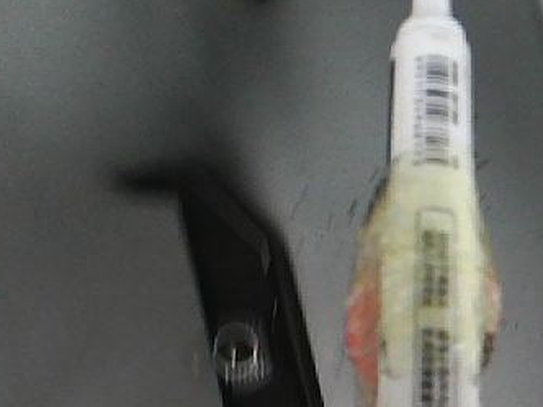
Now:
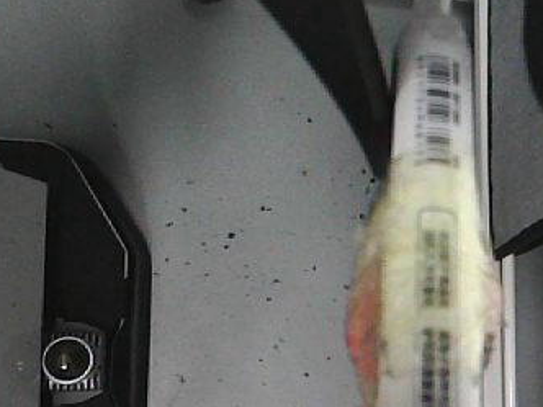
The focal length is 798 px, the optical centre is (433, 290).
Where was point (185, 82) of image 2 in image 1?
[276, 69]
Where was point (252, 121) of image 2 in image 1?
[346, 89]
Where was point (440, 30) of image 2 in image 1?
moved
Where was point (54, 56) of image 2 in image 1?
[156, 78]
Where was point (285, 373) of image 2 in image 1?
hidden
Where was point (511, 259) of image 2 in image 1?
out of view
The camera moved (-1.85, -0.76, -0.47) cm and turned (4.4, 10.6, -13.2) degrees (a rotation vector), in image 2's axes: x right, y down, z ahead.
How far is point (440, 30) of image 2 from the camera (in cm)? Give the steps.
In image 1: it moved, so can't triangulate
Estimated depth ≈ 14.0 cm
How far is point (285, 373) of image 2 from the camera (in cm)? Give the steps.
In image 1: hidden, so can't triangulate
Estimated depth ≈ 103.8 cm
